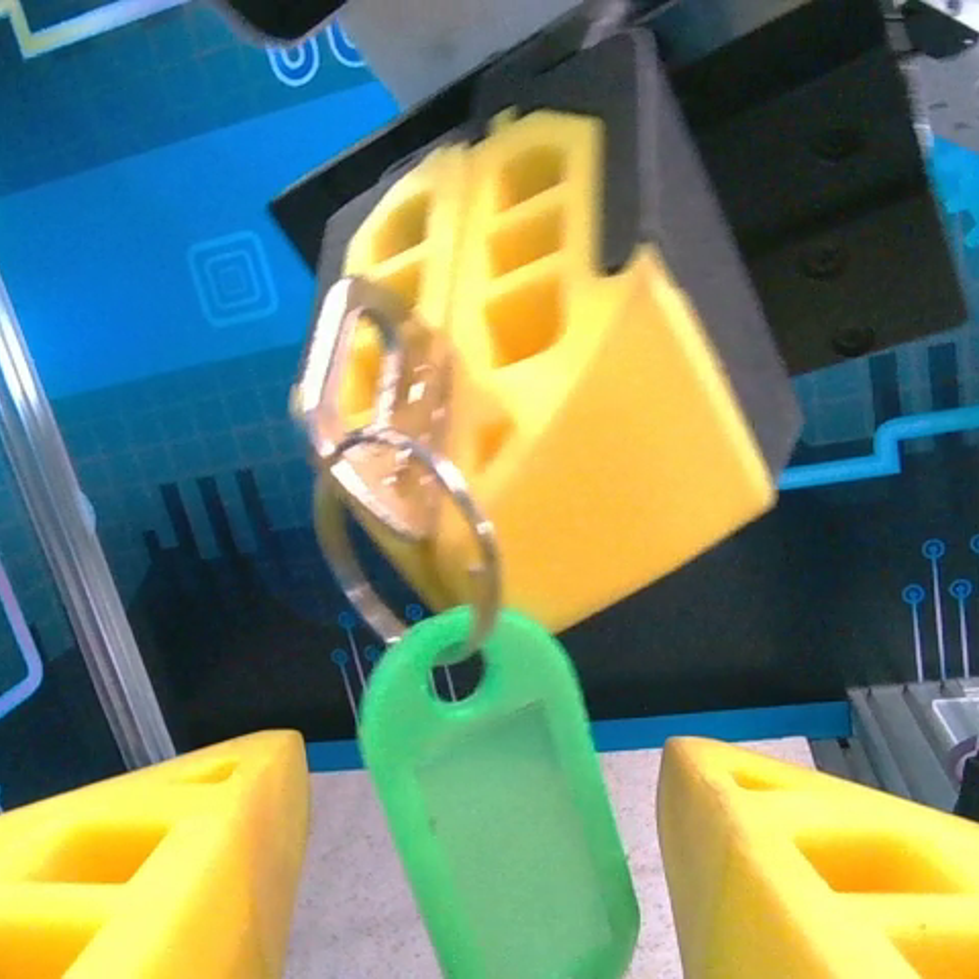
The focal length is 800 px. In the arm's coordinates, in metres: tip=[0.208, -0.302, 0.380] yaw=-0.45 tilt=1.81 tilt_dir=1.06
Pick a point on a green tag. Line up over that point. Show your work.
Green tag: pixel (506, 808)
Going straight down, the gripper lands at: (479, 780)
Offset right in the picture ~ 0.004 m
Offset up in the picture ~ -0.015 m
Picture right, in the arm's axes = (cos(yaw), sin(yaw)) = (cos(-0.45), sin(-0.45)) = (0.900, -0.435)
Picture up, in the arm's axes = (-sin(yaw), cos(yaw)) = (0.435, 0.900)
Move = offset right * picture right + offset up * picture up = 0.004 * (0.900, -0.435) + (-0.015) * (0.435, 0.900) = (-0.003, -0.015) m
Goal = tip + move = (0.208, -0.302) + (-0.003, -0.015) = (0.205, -0.317) m
Length of the move = sqrt((-0.003)**2 + (-0.015)**2) = 0.015 m
Lined up to begin with (within 0.02 m)? 0.015 < 0.02, so yes
